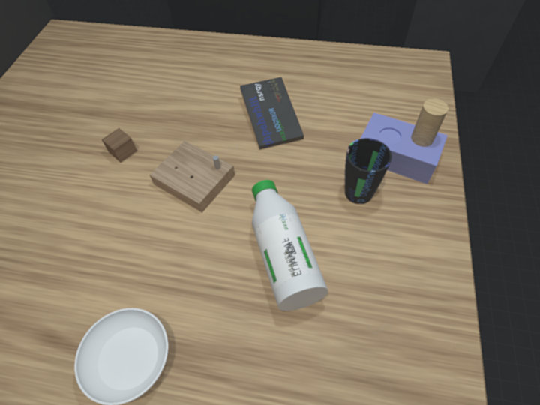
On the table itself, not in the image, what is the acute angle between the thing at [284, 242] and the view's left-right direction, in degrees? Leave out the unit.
73
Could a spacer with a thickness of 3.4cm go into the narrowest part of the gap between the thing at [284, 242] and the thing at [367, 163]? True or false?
true
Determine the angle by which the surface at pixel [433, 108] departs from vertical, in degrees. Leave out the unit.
90
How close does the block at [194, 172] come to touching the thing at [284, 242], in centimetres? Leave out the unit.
4.7
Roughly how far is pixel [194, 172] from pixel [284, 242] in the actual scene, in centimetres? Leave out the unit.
17.0
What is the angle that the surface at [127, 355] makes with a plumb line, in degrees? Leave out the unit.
90
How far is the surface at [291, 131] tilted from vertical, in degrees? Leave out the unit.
80
